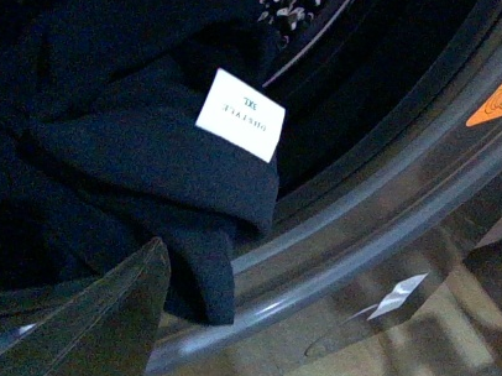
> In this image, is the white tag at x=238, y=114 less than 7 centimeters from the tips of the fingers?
Nope.
